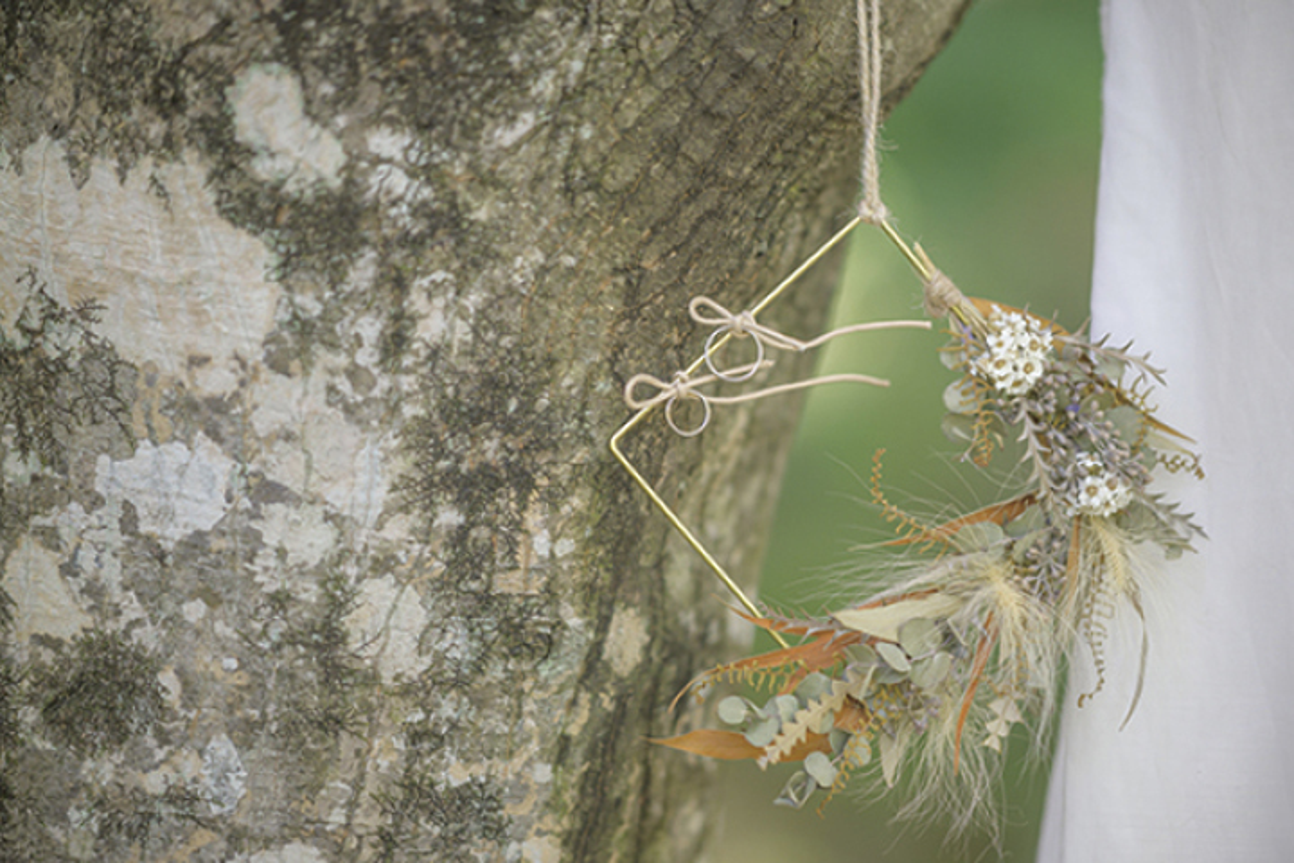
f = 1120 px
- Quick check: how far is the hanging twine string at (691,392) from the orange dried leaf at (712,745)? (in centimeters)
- Around 12.8 centimeters
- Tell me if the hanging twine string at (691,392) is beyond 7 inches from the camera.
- Yes
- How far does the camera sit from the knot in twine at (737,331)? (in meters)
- Around 0.404 meters
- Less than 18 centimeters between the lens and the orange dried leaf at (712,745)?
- No
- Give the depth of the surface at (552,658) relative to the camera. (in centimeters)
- Around 40.2 centimeters
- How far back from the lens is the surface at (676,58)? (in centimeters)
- Around 38.3 centimeters
